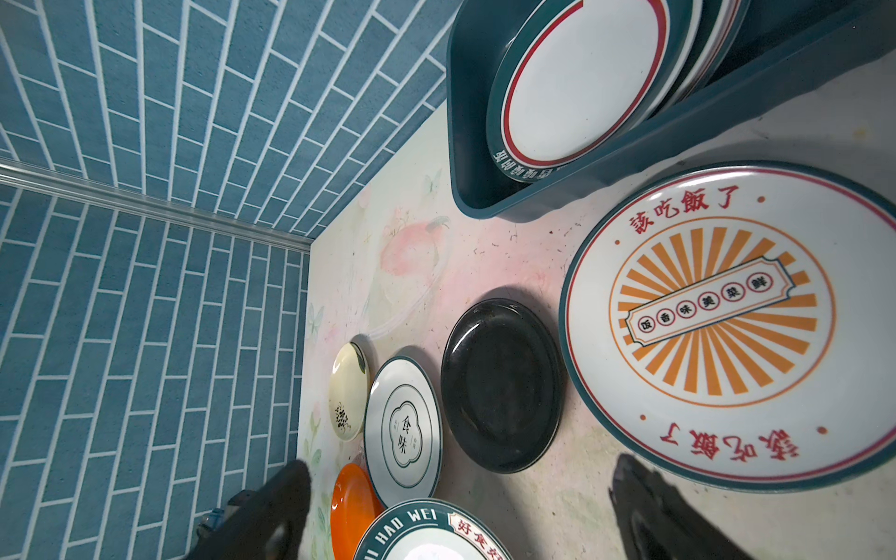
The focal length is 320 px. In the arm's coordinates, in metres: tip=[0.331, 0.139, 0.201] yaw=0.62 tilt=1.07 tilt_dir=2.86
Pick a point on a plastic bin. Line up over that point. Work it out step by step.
Plastic bin: at (524, 206)
Spot straight below the gripper: (658, 429)
Error right in the image ≈ -0.051 m
Error up in the image ≈ 0.157 m
Image right, in the arm's axes = (cos(yaw), sin(yaw)) = (cos(0.62), sin(0.62)) = (0.814, 0.581)
Image up, in the arm's axes = (-sin(yaw), cos(yaw)) = (-0.581, 0.814)
Move = error right × image right + error up × image up = -0.051 × (0.814, 0.581) + 0.157 × (-0.581, 0.814) = (-0.133, 0.098) m
Goal = tip + move = (0.331, 0.139) + (-0.133, 0.098) = (0.198, 0.237) m
Length of the move = √((-0.133)² + 0.098²) = 0.165 m
Lined up already (within 0.02 m)? 0.165 ≥ 0.02, so no
